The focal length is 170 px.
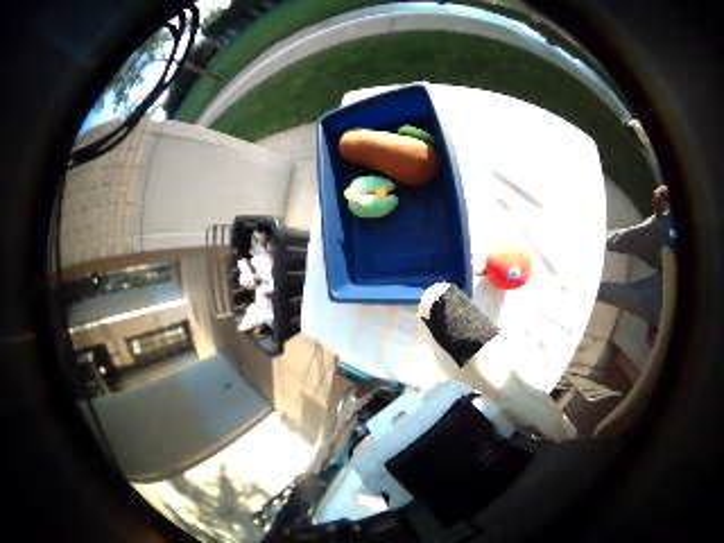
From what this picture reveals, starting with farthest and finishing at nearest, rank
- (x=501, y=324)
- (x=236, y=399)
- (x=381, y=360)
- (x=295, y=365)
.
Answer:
(x=236, y=399) → (x=295, y=365) → (x=381, y=360) → (x=501, y=324)

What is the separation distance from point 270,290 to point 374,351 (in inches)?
16.66

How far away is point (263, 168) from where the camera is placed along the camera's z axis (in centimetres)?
119.2

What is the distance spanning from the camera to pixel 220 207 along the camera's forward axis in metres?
0.971

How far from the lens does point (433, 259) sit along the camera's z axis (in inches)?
12.54

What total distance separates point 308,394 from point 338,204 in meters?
2.312

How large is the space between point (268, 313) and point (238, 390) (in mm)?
3449

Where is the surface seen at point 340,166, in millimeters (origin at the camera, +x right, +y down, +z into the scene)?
(-48, -231, 356)

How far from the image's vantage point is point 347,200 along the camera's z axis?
371mm

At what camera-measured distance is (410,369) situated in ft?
1.189

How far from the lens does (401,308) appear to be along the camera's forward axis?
359 mm

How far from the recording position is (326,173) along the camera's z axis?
1.025 ft

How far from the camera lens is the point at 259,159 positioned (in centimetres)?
112.9

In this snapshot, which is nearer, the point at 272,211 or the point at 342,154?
the point at 342,154

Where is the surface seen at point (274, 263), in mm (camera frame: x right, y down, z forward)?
(-279, -11, 517)

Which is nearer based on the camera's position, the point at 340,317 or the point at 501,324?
the point at 501,324

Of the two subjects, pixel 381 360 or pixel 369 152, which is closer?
pixel 369 152

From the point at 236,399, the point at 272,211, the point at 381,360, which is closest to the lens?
the point at 381,360

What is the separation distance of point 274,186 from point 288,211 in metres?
0.263

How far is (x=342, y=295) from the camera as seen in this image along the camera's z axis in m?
0.309

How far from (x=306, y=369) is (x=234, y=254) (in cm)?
158.6

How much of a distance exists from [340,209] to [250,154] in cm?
133.0

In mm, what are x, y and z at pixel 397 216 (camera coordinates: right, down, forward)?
(73, -105, 340)
